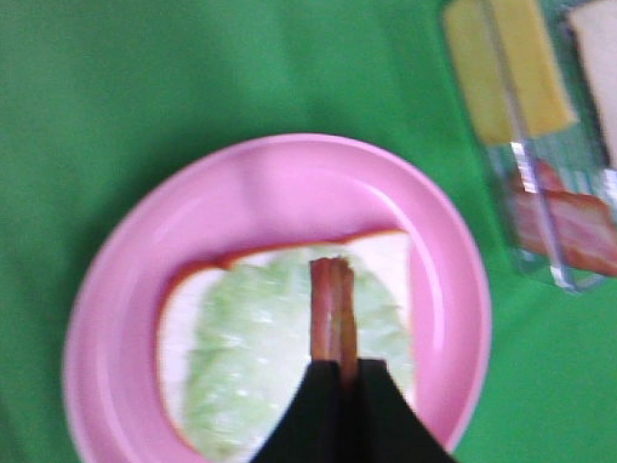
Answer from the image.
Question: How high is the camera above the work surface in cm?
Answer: 30.4

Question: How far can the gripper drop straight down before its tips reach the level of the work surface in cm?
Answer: 19.3

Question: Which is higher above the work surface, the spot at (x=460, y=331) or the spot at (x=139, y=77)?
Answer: spot at (x=460, y=331)

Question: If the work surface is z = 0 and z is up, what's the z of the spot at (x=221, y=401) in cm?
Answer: 2.5

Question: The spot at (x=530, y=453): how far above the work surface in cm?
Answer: 0.0

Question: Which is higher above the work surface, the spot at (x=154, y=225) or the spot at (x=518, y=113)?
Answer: spot at (x=518, y=113)

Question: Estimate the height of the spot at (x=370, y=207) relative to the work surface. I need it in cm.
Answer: 1.5

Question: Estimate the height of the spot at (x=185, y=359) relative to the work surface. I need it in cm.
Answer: 2.3

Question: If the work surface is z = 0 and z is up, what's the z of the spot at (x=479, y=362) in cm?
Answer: 3.1

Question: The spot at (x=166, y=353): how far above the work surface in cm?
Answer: 2.1

